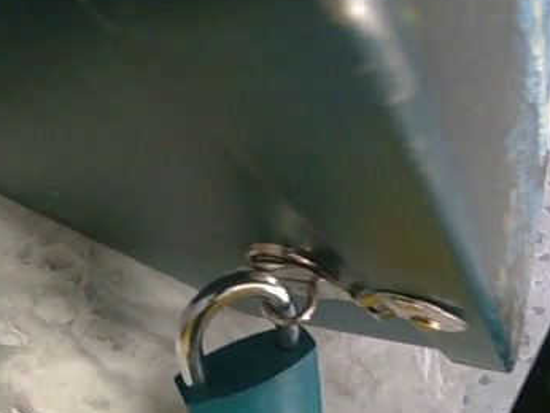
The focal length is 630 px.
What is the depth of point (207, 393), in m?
0.10
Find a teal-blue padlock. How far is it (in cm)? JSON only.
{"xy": [251, 393], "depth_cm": 9.6}
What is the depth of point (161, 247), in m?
0.11
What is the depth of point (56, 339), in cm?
11.8
